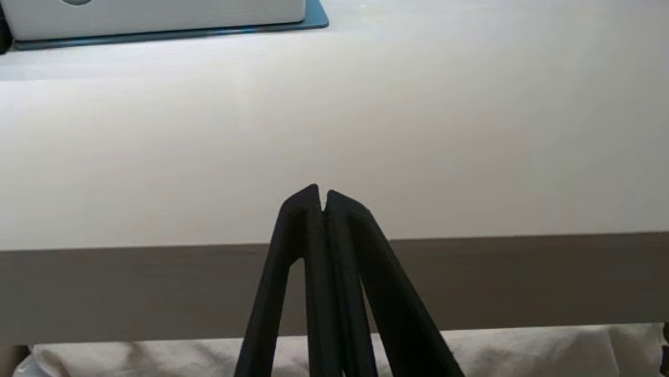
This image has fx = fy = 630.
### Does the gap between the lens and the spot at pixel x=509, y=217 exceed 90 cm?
Nope.

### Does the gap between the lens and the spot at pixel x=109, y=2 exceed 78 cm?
Nope.

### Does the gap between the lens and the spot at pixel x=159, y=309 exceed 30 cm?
Yep.

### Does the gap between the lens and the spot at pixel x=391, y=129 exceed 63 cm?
Nope.

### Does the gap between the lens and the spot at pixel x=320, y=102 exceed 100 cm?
Nope.

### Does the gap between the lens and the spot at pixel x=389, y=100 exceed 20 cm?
Yep.

